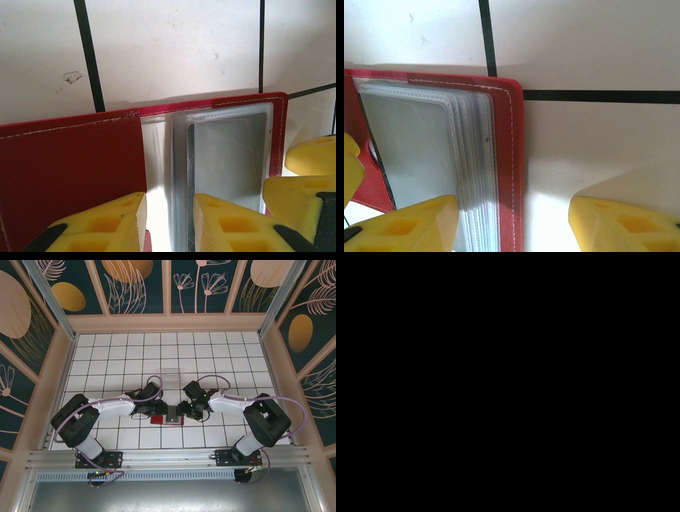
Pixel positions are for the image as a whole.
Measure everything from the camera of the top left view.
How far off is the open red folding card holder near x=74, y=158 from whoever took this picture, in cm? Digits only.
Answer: 7.2
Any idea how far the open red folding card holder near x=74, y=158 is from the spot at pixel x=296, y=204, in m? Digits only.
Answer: 0.099
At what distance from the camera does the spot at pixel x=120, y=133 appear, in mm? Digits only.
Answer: 81
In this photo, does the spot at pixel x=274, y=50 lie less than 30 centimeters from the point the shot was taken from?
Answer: Yes.
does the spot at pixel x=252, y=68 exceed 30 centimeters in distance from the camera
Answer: No.
